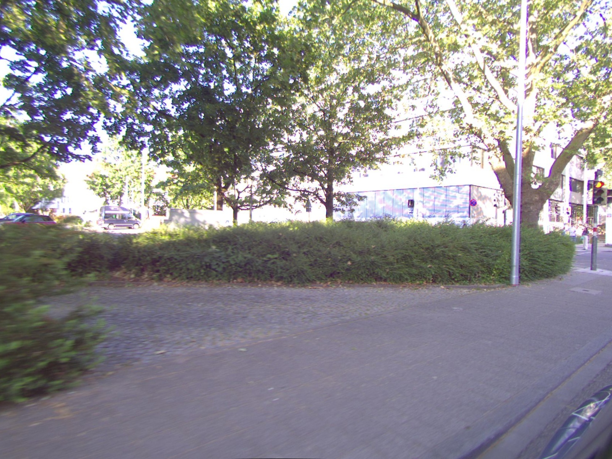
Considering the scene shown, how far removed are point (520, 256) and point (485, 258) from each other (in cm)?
75

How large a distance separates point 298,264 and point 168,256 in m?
2.96

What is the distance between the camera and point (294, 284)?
8.68m

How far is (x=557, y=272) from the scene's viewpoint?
11743 millimetres

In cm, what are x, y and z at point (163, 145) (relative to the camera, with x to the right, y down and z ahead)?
(-777, -441, 2022)

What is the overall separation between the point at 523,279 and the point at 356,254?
4552 mm

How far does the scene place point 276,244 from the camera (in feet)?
30.2

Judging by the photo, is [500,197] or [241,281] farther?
[500,197]

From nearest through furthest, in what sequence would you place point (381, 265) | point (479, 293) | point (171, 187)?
point (479, 293), point (381, 265), point (171, 187)

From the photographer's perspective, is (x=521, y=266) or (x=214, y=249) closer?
(x=214, y=249)

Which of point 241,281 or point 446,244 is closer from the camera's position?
point 241,281

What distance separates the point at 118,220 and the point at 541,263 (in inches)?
1699

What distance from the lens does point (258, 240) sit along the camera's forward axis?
9351mm

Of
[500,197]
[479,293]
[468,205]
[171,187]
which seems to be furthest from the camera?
[468,205]

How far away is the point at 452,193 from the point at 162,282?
35.8 m

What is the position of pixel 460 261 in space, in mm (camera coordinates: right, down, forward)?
(3690, 736, 9413)

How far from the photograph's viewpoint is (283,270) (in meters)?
8.63

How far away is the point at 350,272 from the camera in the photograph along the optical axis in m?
9.01

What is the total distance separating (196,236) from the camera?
9703mm

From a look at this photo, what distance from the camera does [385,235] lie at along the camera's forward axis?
9363mm

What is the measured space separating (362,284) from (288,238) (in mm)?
2071

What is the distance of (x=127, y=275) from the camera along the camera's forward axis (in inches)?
330

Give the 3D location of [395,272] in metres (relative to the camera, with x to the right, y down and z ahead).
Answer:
(2.07, 0.98, 9.06)
